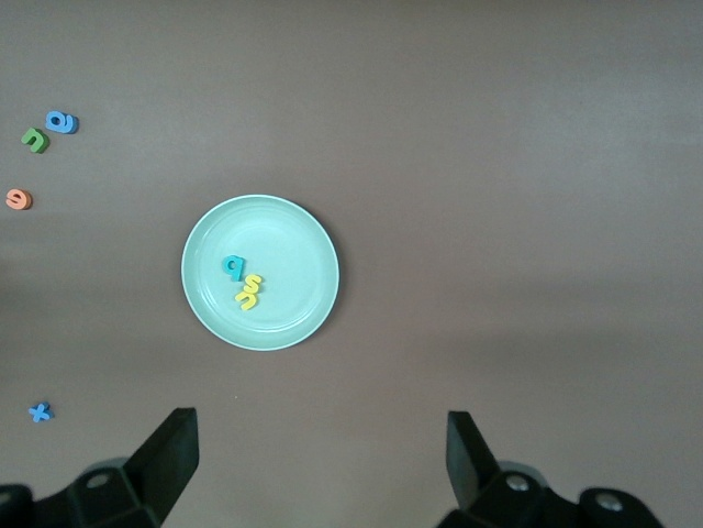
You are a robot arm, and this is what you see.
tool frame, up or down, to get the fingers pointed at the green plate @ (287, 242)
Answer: Up
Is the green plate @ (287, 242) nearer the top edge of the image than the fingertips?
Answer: Yes
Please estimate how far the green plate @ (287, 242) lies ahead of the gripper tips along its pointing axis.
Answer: 38.8 cm
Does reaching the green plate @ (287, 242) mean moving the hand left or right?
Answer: Left
